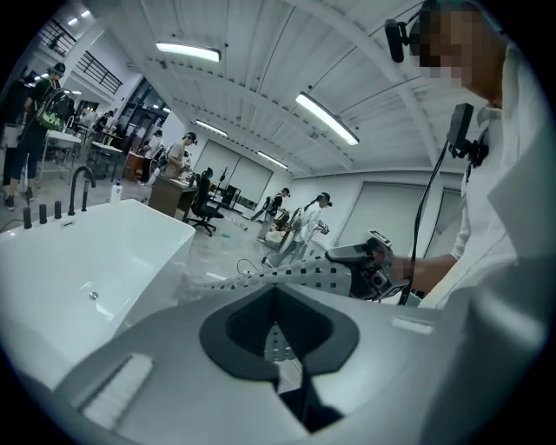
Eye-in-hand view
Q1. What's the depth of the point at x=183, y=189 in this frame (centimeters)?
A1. 161.0 cm

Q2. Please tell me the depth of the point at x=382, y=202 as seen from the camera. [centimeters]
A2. 228.2 cm

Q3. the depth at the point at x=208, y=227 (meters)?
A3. 2.435 m

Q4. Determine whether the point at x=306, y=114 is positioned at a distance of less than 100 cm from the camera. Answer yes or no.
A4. no

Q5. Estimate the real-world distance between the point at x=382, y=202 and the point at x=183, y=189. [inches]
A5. 141.0 in

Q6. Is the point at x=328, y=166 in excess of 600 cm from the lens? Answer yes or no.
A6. no

